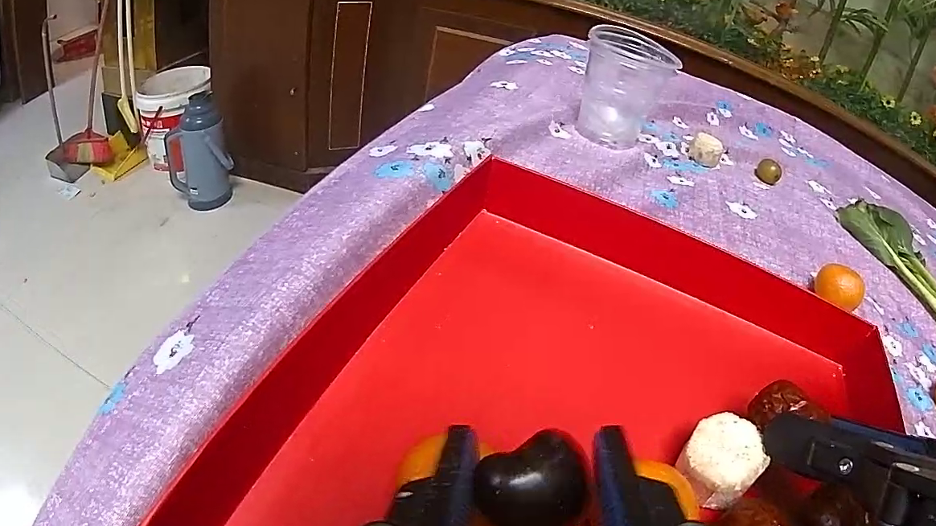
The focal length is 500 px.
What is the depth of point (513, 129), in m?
0.338
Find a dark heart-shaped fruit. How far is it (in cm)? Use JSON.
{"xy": [535, 486], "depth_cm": 10.3}
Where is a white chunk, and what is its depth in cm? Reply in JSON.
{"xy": [724, 458], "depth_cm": 15.4}
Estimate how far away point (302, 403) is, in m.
0.148
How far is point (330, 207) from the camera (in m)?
0.231
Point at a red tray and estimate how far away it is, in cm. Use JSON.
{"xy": [616, 215], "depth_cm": 24.2}
